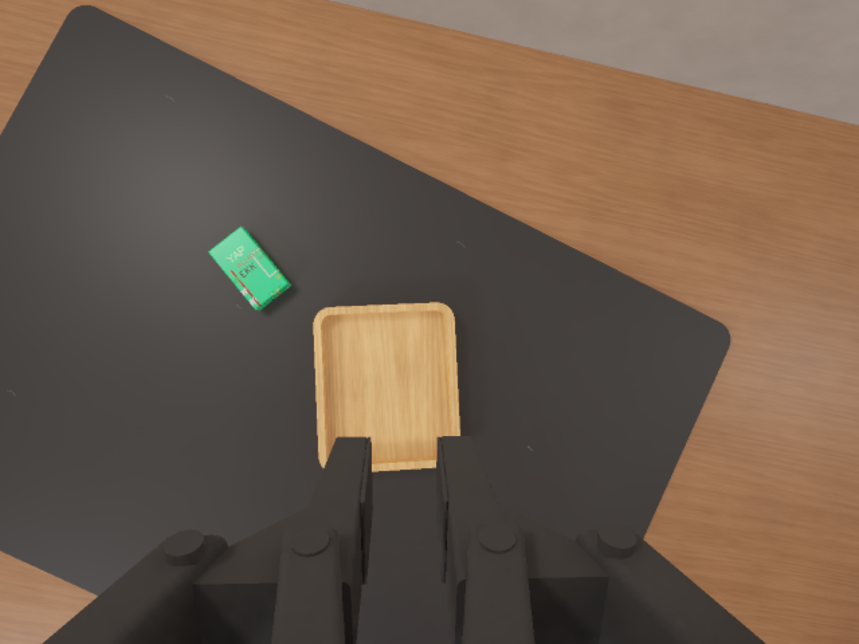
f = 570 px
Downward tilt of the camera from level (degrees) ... 86
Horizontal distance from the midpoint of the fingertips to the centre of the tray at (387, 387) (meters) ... 0.009
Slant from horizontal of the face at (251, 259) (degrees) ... 0
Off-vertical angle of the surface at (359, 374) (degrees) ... 90
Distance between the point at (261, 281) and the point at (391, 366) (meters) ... 0.110
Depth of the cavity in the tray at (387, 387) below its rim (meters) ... 0.013
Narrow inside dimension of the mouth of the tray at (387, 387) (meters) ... 0.089
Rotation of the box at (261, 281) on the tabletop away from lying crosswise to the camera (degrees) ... 51
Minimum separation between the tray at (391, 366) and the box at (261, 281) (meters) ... 0.030
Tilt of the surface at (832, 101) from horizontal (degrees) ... 90
